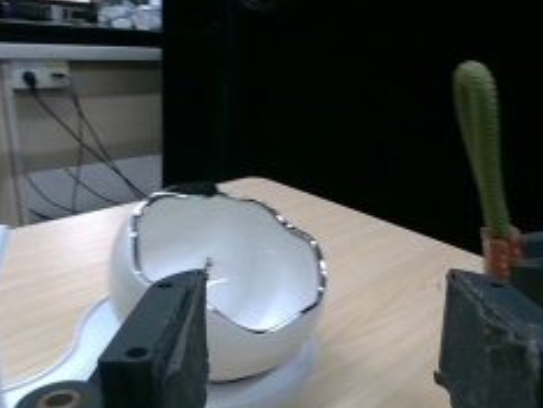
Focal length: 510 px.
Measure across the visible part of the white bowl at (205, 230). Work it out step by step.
Actual size: about 12.6 cm
Edge pixels: (127, 218), (306, 338)
Size in pixels = sqrt((306 - 127)^2 + (338 - 218)^2) = 216 px
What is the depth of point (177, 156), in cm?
146.3
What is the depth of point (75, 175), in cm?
172.4
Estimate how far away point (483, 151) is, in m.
0.183
